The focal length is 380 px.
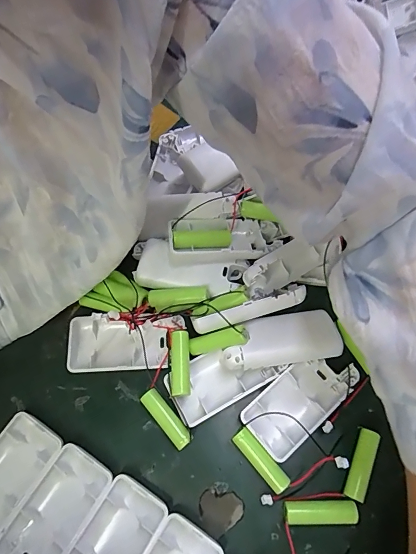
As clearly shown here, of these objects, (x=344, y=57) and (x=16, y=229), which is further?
(x=16, y=229)

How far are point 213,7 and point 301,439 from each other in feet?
0.89

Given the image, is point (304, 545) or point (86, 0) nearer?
point (86, 0)

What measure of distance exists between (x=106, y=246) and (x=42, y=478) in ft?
0.57

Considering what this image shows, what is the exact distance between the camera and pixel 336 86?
0.544 feet

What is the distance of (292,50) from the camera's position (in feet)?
0.52

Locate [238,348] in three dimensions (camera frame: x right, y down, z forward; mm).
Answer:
(23, 55, 290)

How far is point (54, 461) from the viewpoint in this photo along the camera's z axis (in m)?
0.28

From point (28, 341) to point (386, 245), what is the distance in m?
0.29

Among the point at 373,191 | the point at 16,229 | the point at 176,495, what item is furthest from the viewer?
the point at 176,495

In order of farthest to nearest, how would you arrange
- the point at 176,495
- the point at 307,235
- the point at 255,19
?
the point at 176,495, the point at 307,235, the point at 255,19

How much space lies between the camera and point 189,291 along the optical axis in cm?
30.7

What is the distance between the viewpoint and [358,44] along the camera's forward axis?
0.17 metres

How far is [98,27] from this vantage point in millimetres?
163

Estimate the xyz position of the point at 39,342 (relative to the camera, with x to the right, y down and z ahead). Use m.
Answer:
(-0.145, 0.056, 0.324)

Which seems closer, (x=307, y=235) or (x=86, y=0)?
(x=86, y=0)

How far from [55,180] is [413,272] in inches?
8.25

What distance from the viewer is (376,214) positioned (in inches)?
7.72

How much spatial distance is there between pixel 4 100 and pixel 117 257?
0.371ft

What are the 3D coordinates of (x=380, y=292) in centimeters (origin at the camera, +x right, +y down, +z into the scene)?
(9.6, 0.9, 21.0)

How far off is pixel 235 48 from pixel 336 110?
52mm

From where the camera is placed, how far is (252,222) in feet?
1.11

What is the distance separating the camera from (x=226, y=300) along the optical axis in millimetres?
294
